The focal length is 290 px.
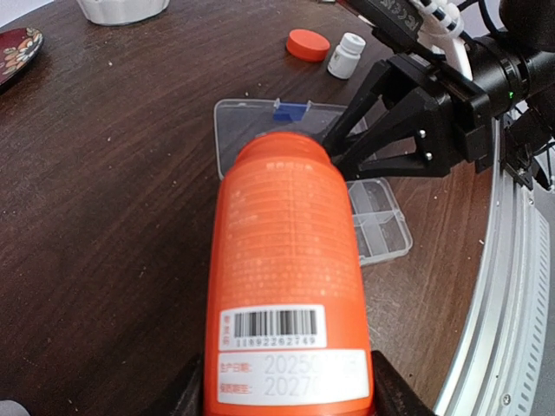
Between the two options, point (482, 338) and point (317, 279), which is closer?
point (317, 279)

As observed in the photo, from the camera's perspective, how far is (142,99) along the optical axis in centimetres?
22.3

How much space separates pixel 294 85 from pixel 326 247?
24.6 centimetres

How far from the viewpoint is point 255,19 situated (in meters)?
0.341

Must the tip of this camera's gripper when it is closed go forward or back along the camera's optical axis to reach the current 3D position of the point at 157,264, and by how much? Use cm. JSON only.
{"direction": "forward", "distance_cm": 7.1}

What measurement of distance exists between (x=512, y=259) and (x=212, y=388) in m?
0.324

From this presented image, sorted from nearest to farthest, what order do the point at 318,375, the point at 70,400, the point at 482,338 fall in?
the point at 318,375 → the point at 70,400 → the point at 482,338

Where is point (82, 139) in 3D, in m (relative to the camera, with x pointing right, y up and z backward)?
(-0.161, 0.061, -0.189)

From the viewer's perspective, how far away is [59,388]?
4.39 inches

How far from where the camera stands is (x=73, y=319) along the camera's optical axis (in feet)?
0.437

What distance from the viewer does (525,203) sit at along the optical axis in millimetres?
308

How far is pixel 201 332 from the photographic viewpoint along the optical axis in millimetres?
153

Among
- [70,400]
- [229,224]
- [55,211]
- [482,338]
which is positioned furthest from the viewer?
[482,338]

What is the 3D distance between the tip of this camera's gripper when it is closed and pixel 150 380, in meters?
0.093

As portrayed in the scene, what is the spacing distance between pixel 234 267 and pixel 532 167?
540 millimetres

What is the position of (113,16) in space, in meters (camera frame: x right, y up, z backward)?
(-0.209, 0.243, -0.255)

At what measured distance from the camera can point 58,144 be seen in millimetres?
181

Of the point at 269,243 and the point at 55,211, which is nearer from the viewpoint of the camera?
the point at 269,243

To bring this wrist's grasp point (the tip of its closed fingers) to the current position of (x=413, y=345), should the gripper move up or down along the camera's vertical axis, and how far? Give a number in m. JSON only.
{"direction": "down", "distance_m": 0.038}

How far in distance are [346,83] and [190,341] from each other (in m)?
0.302

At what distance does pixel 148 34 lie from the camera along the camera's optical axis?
0.273 metres

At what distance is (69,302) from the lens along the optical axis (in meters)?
0.137

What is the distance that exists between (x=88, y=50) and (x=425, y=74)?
13.16 inches

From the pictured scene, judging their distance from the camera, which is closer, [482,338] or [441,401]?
[441,401]

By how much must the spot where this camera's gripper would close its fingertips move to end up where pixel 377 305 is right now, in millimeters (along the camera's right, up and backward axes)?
(62, -8, -95)

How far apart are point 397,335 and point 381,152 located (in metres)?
0.171

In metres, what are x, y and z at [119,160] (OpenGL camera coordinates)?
(-0.123, 0.041, -0.189)
